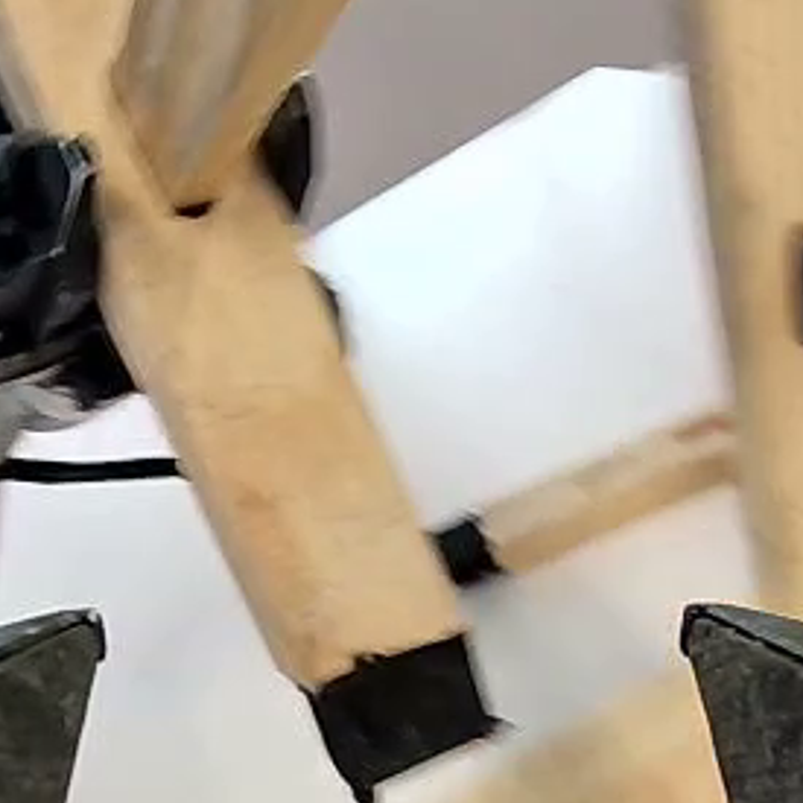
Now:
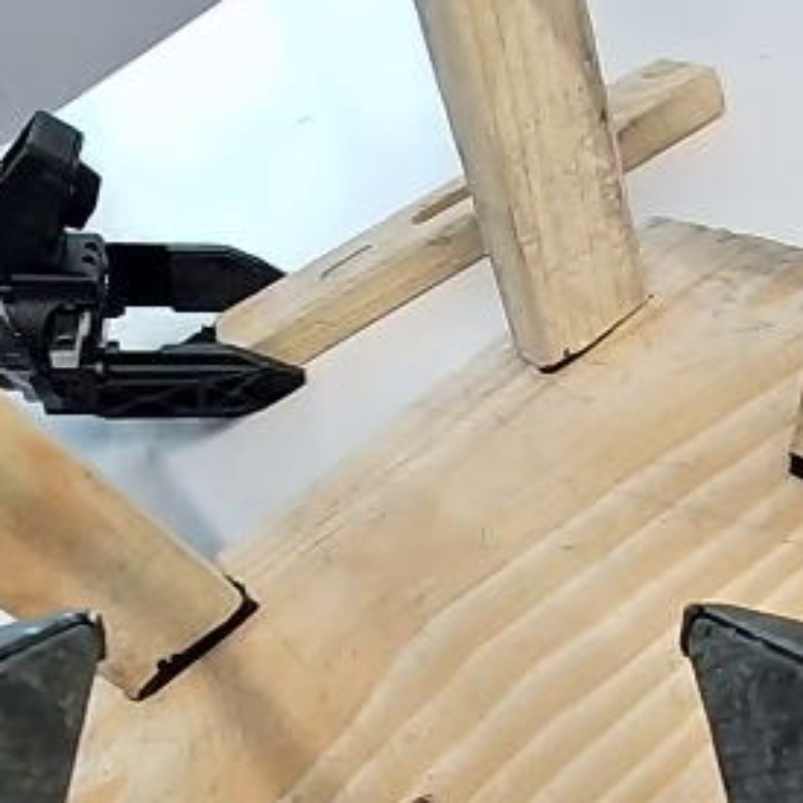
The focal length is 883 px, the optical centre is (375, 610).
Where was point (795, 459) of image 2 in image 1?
out of view
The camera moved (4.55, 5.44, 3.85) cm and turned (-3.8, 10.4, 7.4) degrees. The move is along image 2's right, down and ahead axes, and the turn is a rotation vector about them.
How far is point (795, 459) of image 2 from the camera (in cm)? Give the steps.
In image 1: out of view, so can't triangulate
Estimated depth ≈ 18.6 cm
